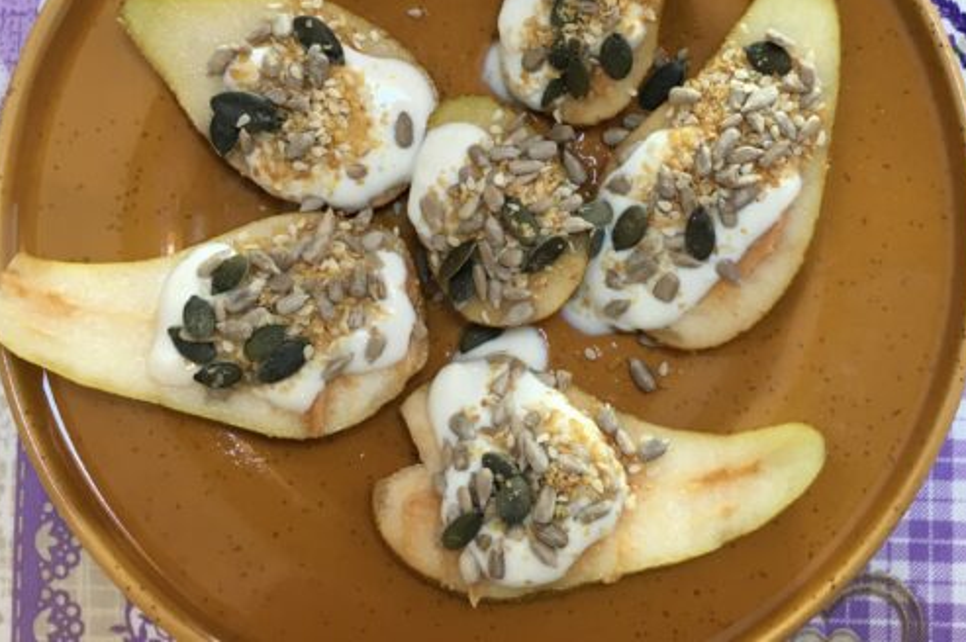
**What's the camera depth reading for the pear slice near column 126, row 327? Answer in centimeters. Roughly is fine.**
About 51 cm

**distance from camera to the white yogurt dollop near column 312, row 370? Answer in centimeters. Roughly is fine.**
About 51 cm

**How far is the point at column 649, row 466 from where the picture was taken? Answer in centimeters. Roughly is fine.**
About 52 cm

